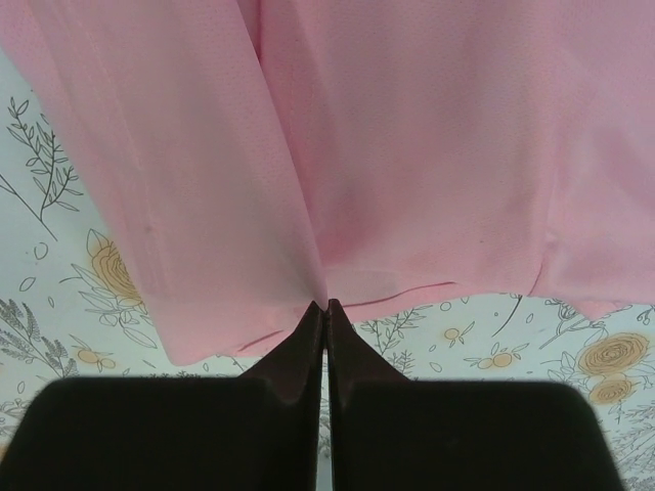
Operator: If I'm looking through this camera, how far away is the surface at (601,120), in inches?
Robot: 5.8 inches
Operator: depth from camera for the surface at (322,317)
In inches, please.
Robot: 4.6 inches
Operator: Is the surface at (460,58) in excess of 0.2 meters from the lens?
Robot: Nope
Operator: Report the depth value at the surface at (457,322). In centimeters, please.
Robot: 21.4 centimeters
